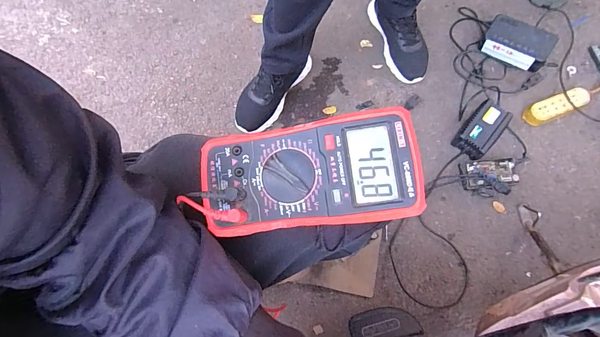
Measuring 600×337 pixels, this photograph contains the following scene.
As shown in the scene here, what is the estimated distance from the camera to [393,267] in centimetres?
79.6

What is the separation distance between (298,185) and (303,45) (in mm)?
559

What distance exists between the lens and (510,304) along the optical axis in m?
0.579

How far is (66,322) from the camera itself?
0.251m

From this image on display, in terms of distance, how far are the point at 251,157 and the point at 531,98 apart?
35.77 inches

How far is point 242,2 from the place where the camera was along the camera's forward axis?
1006 mm

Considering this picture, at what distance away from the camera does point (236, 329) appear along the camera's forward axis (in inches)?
9.90

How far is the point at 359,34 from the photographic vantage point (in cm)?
98.4

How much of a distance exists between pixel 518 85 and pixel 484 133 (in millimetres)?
221

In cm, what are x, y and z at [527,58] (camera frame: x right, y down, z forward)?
(58.8, -28.4, 88.3)

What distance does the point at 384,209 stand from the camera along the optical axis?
0.893ft

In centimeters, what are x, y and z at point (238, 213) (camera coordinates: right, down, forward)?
(-4.9, 3.5, 27.0)

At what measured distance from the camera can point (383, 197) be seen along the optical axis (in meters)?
0.277

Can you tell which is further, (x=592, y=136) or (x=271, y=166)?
(x=592, y=136)

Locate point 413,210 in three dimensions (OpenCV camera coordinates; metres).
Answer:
(0.089, 0.033, 0.267)

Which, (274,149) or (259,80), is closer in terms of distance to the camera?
(274,149)

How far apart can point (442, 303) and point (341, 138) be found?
64.4cm

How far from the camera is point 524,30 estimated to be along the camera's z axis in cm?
89.3

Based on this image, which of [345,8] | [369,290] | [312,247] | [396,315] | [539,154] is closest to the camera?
[312,247]

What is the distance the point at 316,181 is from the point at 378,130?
0.067 meters

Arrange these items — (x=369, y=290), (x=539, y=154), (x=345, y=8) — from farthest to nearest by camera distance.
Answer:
(x=345, y=8) > (x=539, y=154) > (x=369, y=290)

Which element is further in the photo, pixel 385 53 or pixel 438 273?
pixel 385 53

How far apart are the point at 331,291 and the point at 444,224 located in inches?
12.43
